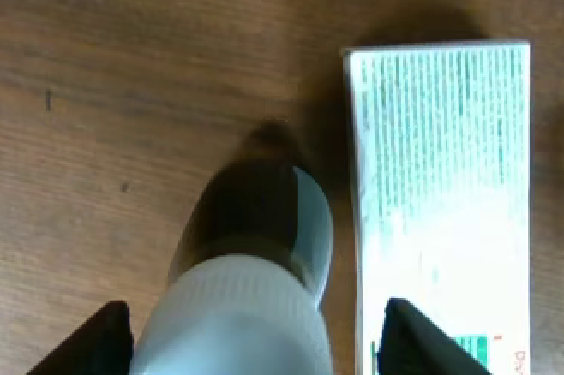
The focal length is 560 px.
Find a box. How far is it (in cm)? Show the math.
Position in the image: (441, 95)
Opposite edges: (357, 243), (528, 236)
Span in the image = sqrt((528 - 357)^2 + (243 - 236)^2) = 171 px
Physical span ≈ 4.9 cm
Depth = focal length * physical span / span in the image = 560 * 4.9 / 171 = 16.0 cm
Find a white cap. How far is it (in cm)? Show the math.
Position in the image: (232, 363)
Opposite edges: (138, 347), (328, 347)
Span in the image = 328 - 138 = 190 px
Physical span ≈ 2.8 cm
Depth = focal length * physical span / span in the image = 560 * 2.8 / 190 = 8.3 cm
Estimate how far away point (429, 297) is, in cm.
16.1
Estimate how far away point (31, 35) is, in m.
0.188
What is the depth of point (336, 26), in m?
0.183
